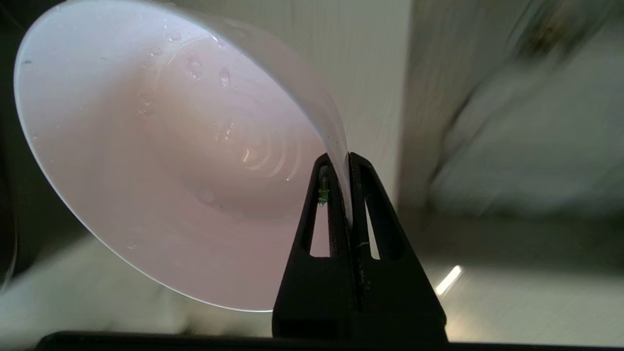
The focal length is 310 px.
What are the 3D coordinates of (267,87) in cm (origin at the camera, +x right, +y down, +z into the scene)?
(-2.2, -4.2, 15.1)

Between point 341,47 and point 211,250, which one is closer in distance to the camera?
point 211,250

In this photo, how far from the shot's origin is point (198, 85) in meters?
0.16

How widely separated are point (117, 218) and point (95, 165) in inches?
1.12

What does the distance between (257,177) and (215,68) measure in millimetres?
61

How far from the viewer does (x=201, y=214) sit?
180mm

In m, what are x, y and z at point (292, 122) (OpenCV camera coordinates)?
(-0.011, -0.027, 0.157)

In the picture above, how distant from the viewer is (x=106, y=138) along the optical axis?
0.506ft

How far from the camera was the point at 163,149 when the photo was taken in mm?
171

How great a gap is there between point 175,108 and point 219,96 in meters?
0.03

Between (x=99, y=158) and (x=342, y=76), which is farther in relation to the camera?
(x=342, y=76)

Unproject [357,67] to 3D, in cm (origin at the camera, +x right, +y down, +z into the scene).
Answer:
(4.5, -11.2, 32.3)

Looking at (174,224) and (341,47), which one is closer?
(174,224)

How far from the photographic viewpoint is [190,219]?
177 millimetres

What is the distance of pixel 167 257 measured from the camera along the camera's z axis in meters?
0.17

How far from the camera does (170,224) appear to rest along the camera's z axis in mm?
173

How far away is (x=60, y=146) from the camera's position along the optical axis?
0.464ft

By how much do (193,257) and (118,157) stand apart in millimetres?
65

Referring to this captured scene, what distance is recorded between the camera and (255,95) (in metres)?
0.15

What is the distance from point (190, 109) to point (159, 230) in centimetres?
6.7

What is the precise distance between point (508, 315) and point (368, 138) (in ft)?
0.92
